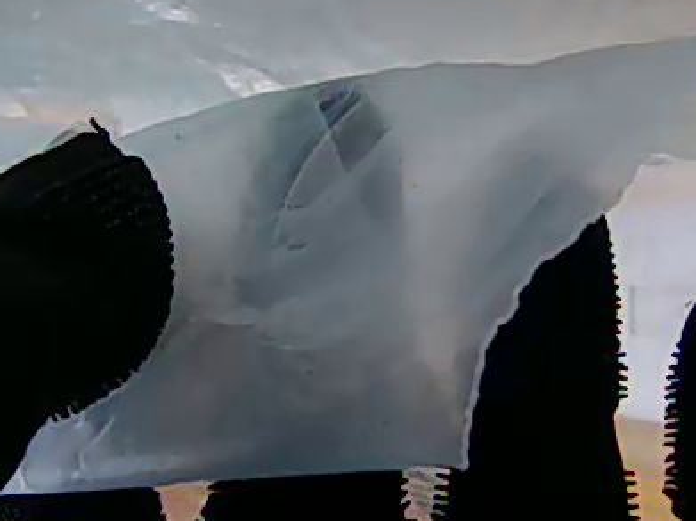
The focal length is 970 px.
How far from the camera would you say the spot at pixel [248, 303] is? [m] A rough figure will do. 0.11 m
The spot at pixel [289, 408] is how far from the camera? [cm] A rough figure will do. 11 cm
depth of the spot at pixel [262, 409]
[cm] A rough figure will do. 11 cm
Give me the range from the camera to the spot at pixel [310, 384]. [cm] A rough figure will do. 11 cm
